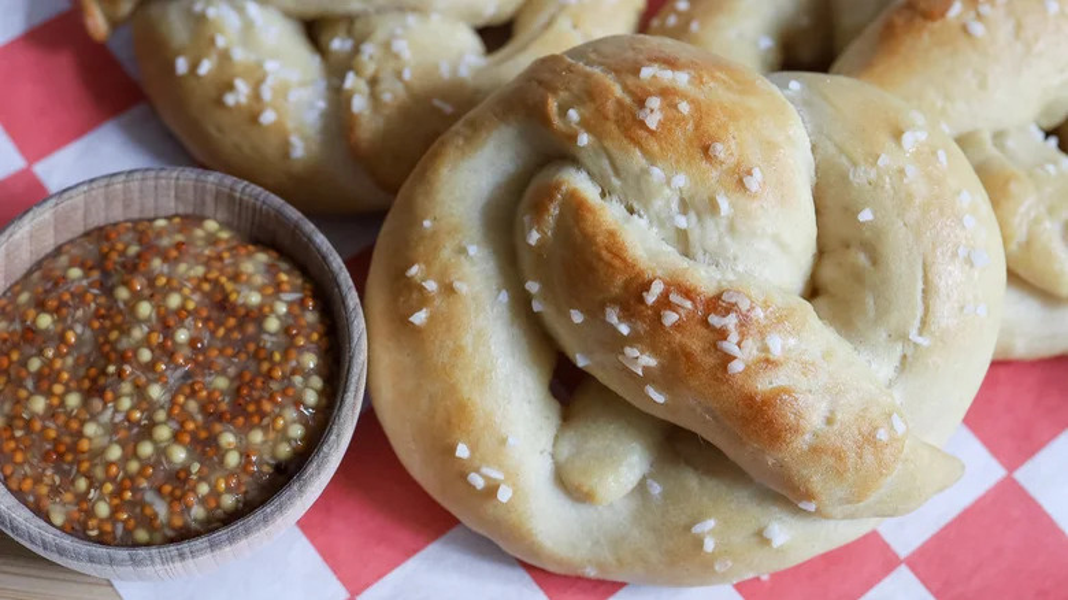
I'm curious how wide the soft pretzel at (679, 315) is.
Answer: 0.115 m
